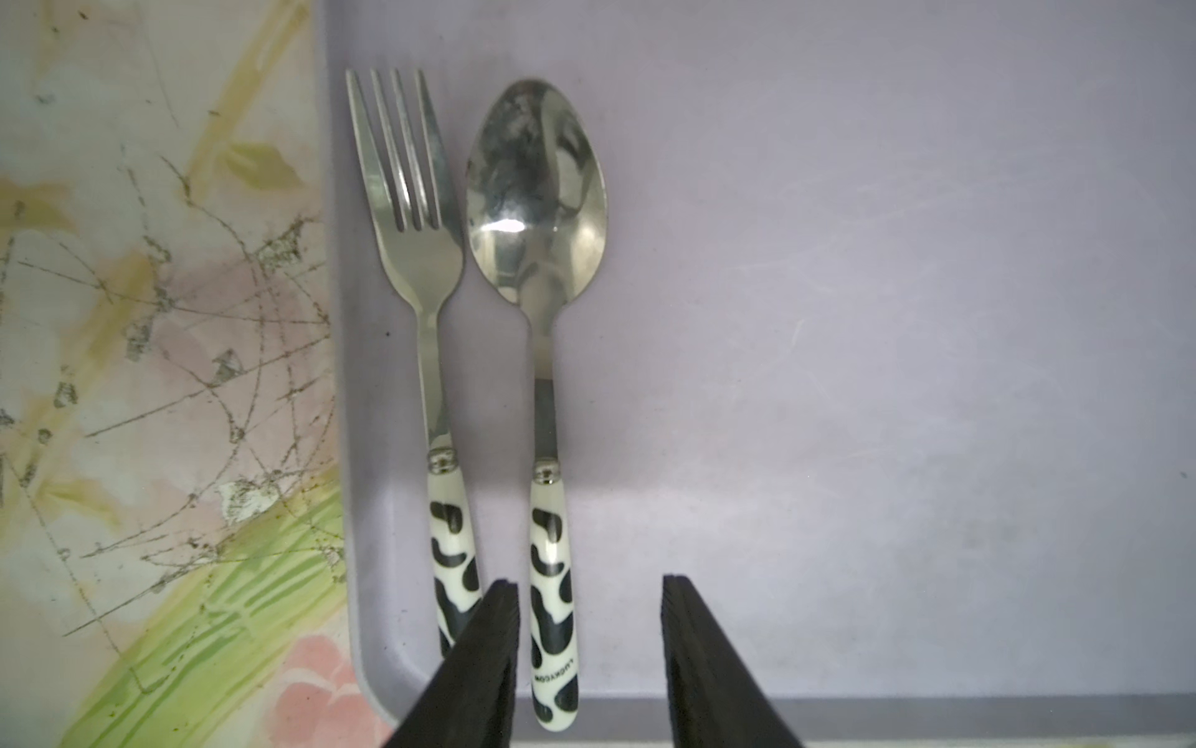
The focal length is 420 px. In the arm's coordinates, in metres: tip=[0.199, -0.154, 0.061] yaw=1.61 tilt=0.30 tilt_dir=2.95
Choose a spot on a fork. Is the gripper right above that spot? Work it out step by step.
Fork: pixel (415, 214)
Where the gripper would land: (581, 497)
Error right in the image ≈ -0.047 m
Error up in the image ≈ 0.085 m
Image right, in the arm's axes = (cos(yaw), sin(yaw)) = (cos(1.61), sin(1.61)) = (-0.039, 0.999)
Image up, in the arm's axes = (-sin(yaw), cos(yaw)) = (-0.999, -0.039)
Move = error right × image right + error up × image up = -0.047 × (-0.039, 0.999) + 0.085 × (-0.999, -0.039) = (-0.083, -0.050) m
Goal = tip + move = (0.199, -0.154) + (-0.083, -0.050) = (0.116, -0.204) m
Distance to move = √((-0.083)² + (-0.050)²) = 0.097 m
Lined up (within 0.02 m)? 0.097 ≥ 0.02, so no
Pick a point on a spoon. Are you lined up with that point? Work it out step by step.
Spoon: pixel (537, 201)
Where the gripper would land: (581, 497)
Error right in the image ≈ -0.012 m
Error up in the image ≈ 0.087 m
Image right, in the arm's axes = (cos(yaw), sin(yaw)) = (cos(1.61), sin(1.61)) = (-0.039, 0.999)
Image up, in the arm's axes = (-sin(yaw), cos(yaw)) = (-0.999, -0.039)
Move = error right × image right + error up × image up = -0.012 × (-0.039, 0.999) + 0.087 × (-0.999, -0.039) = (-0.086, -0.015) m
Goal = tip + move = (0.199, -0.154) + (-0.086, -0.015) = (0.113, -0.169) m
Distance to move = √((-0.086)² + (-0.015)²) = 0.087 m
Lined up (within 0.02 m)? 0.087 ≥ 0.02, so no
